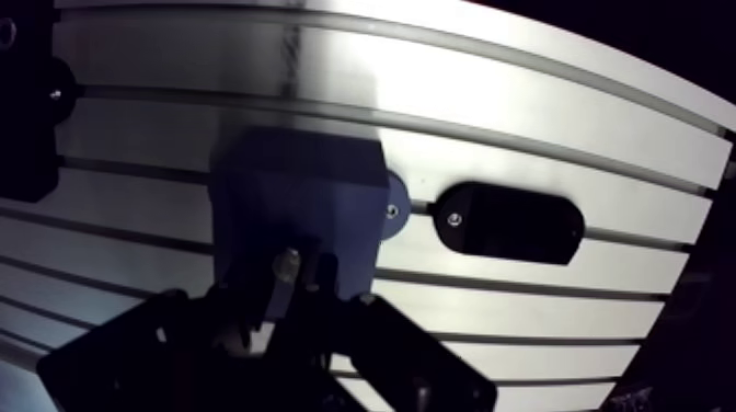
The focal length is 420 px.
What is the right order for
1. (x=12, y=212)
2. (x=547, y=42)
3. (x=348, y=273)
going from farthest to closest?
(x=12, y=212), (x=547, y=42), (x=348, y=273)

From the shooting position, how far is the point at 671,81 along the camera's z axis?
0.214 meters

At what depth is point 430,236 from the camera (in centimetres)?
26.0

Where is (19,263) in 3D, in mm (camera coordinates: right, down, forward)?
(-301, 40, 274)

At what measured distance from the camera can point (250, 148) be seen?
0.191m

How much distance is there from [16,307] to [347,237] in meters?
0.351

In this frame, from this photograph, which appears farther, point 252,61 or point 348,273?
point 252,61

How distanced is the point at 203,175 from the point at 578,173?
23.8 cm

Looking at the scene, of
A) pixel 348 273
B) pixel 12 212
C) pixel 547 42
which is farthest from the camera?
pixel 12 212

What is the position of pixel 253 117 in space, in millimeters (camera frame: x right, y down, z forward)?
(-62, -56, 227)

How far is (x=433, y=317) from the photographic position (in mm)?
290

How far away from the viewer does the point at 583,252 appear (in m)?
0.269

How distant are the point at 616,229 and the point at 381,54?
7.94 inches

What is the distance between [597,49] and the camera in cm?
20.8

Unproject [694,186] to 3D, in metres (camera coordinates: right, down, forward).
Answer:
(0.262, -0.024, 0.255)

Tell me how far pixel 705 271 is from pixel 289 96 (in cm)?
38.8

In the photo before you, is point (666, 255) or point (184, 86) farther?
point (666, 255)

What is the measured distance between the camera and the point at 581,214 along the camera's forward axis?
24.4 centimetres

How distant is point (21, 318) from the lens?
0.297 meters

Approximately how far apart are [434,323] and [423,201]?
3.84 inches

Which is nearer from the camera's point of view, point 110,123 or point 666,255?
point 110,123

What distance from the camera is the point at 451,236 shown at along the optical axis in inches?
9.78

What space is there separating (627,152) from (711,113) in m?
0.088
